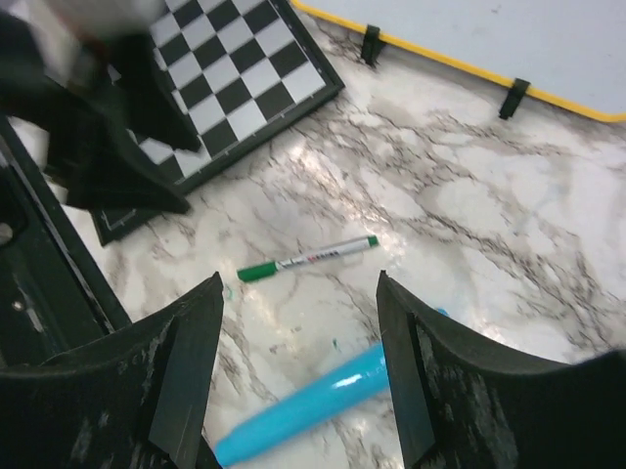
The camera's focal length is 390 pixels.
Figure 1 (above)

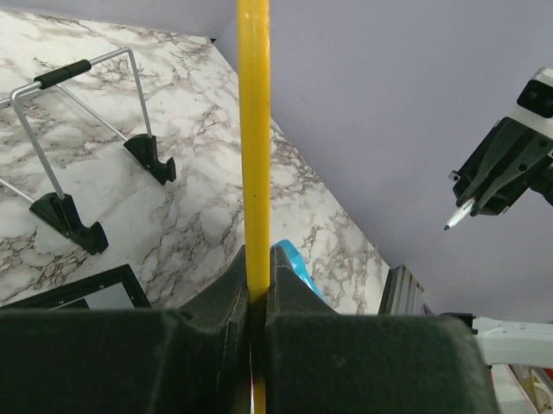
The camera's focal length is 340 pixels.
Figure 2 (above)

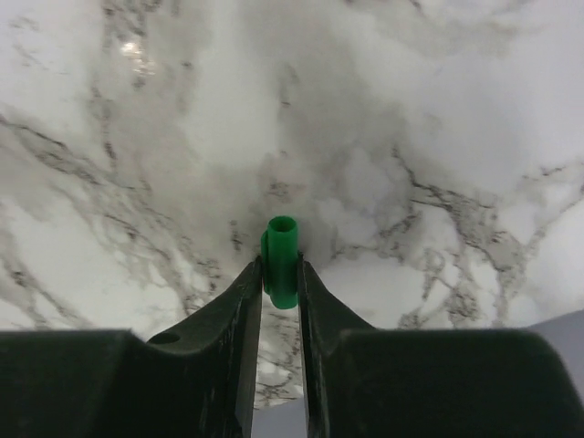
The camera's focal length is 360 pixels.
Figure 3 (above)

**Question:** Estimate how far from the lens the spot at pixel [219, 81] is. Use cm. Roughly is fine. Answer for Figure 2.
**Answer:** 72 cm

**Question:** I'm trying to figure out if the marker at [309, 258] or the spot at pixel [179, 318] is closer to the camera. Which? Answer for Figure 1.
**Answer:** the spot at pixel [179, 318]

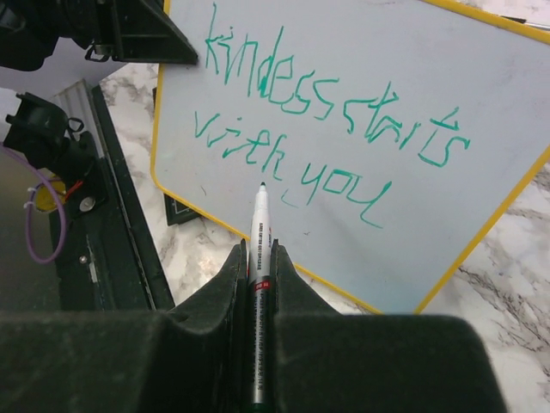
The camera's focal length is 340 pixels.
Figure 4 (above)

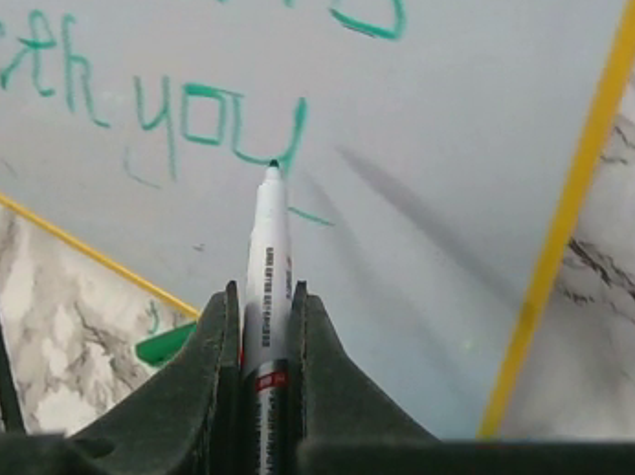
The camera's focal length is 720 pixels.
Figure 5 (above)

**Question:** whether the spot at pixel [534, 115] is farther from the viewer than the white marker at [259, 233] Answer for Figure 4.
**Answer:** yes

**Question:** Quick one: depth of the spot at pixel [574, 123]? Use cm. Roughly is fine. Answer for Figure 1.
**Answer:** 34 cm

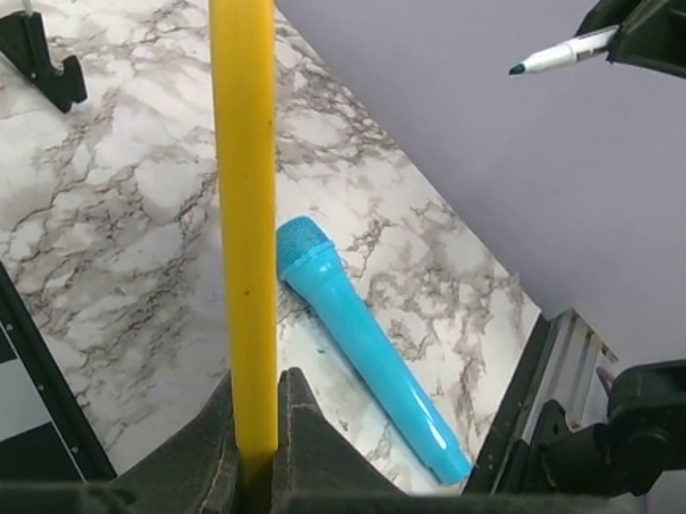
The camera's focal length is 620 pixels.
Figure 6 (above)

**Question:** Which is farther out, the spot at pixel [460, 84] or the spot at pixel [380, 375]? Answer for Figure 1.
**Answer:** the spot at pixel [460, 84]

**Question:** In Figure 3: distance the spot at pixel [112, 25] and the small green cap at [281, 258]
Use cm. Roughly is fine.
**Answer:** 9 cm

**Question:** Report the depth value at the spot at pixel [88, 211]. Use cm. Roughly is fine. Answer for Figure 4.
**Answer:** 56 cm

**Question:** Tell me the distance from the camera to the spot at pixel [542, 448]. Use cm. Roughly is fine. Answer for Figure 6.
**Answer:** 58 cm

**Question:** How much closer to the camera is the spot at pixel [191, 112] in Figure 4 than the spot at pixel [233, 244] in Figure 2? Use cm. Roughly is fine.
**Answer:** 13 cm

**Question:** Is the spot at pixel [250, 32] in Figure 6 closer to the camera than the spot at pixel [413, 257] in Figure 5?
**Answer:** yes

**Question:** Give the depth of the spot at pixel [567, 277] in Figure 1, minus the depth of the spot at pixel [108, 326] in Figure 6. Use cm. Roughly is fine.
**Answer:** -5 cm

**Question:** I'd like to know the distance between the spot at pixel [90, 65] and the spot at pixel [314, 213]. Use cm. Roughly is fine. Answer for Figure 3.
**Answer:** 8 cm

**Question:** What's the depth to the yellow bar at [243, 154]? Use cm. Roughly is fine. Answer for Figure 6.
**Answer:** 7 cm

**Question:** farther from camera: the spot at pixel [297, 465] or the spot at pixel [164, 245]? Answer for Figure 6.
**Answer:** the spot at pixel [164, 245]

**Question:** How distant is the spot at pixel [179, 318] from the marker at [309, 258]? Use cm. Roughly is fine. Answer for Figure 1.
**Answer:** 28 cm

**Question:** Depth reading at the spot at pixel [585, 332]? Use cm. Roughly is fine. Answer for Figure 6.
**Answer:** 82 cm

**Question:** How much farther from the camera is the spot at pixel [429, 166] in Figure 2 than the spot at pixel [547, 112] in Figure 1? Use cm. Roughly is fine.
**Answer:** 41 cm

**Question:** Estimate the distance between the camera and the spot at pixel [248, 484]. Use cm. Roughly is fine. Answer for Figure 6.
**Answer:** 8 cm

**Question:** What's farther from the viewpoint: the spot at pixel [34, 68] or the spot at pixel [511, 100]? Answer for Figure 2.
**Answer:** the spot at pixel [511, 100]

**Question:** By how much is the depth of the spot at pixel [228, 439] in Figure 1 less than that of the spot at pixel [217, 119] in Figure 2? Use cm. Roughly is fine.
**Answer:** 30 cm

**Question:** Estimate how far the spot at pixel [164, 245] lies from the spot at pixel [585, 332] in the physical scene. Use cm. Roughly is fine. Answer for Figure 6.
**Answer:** 60 cm

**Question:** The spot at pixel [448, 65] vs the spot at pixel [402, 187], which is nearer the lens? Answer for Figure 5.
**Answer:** the spot at pixel [448, 65]

